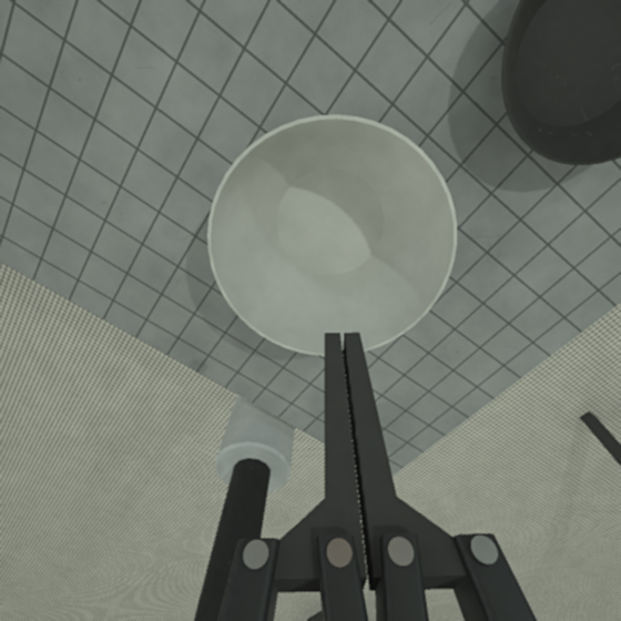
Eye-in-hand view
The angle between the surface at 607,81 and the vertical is 90°.
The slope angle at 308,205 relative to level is 0°.
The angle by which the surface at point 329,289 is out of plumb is 34°.
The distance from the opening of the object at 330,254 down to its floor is 2.9 inches.
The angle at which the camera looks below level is 62°.
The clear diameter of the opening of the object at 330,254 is 6.2 inches.
